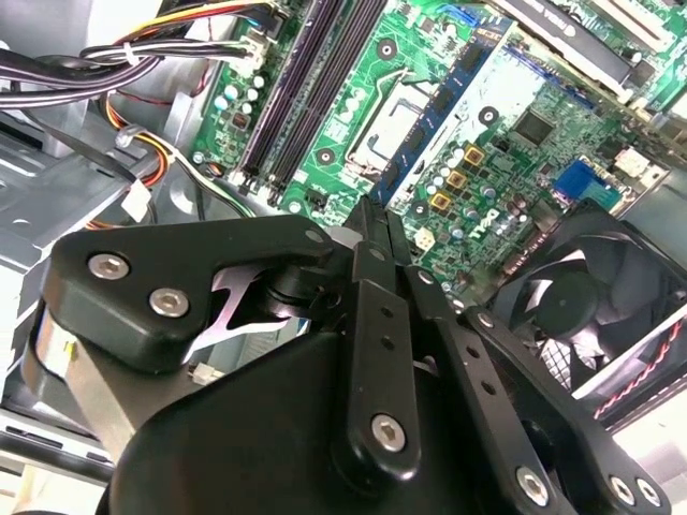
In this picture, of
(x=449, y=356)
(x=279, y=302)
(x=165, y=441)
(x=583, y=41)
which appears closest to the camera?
(x=165, y=441)

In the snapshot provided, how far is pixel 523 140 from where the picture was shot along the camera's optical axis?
272 millimetres

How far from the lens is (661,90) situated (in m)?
0.25

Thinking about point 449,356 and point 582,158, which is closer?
point 449,356

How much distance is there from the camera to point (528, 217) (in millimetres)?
300

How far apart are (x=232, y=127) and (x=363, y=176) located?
0.298ft

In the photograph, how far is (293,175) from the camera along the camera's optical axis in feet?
0.93

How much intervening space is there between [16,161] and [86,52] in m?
0.12

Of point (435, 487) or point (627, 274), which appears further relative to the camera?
point (627, 274)

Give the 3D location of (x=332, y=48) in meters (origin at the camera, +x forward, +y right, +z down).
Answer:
(0.246, -0.006, -0.120)

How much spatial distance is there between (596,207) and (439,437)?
200mm

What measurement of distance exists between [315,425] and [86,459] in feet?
0.67

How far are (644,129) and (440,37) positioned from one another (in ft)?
0.39

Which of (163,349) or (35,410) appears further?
(35,410)

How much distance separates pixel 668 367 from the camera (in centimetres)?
17.2

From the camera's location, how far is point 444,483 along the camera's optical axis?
6.7 centimetres

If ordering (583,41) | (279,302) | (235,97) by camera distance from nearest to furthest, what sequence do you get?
(279,302)
(583,41)
(235,97)

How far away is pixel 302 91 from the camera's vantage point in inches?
10.22

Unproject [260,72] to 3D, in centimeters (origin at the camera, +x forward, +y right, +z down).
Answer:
(25.2, -4.9, -10.9)

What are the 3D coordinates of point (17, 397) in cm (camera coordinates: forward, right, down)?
(20.7, -16.0, 7.0)

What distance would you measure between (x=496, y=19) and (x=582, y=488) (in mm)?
188

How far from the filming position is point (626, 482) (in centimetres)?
8.1

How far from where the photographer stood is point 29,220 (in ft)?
0.59
